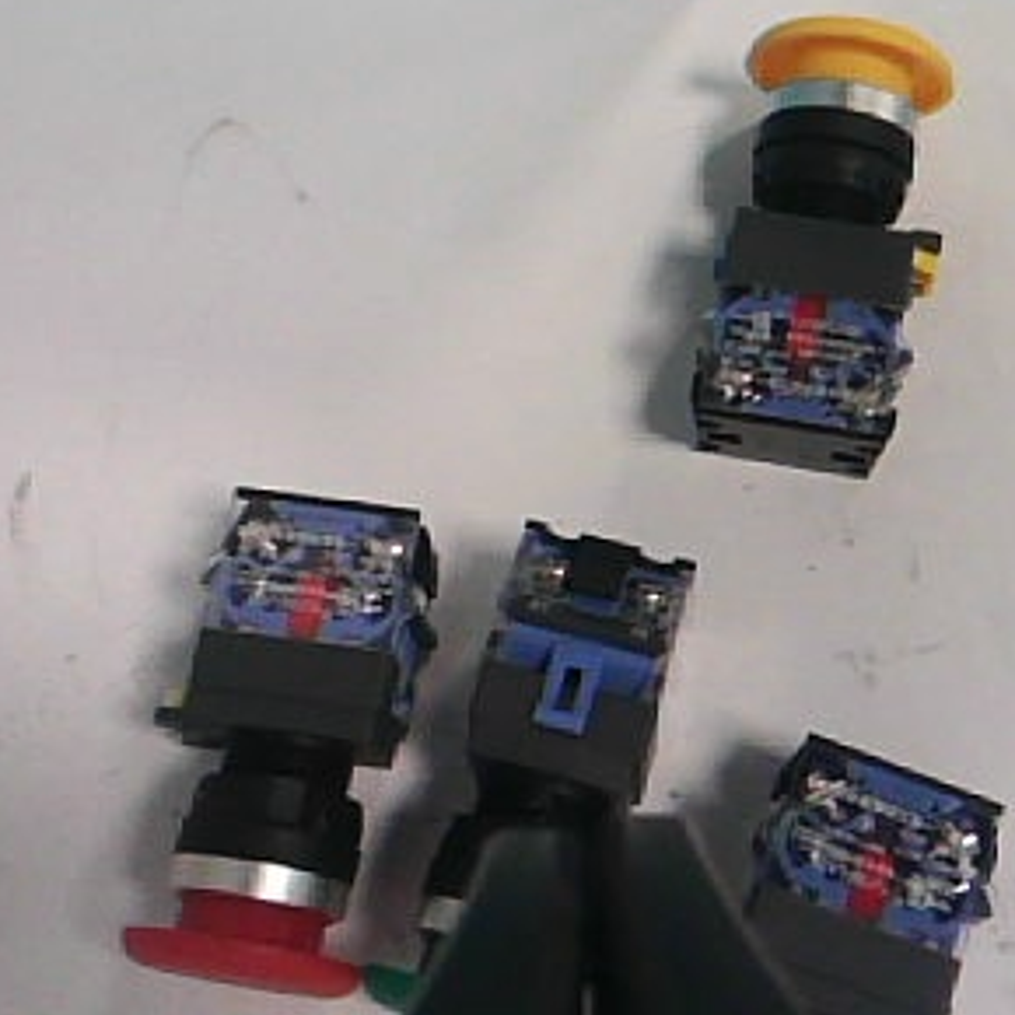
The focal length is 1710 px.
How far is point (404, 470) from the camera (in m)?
0.323
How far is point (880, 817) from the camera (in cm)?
27.1
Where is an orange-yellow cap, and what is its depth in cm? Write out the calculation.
Position in the image: (820, 47)
Edge pixels: (753, 45), (951, 72)
Apparent size = √((951 − 753)² + (72 − 45)²) = 200 px
Physical size ≈ 3.6 cm
Depth = focal length × physical size / apparent size = 1710 × 3.6 / 200 = 30.8 cm
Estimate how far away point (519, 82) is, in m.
0.344
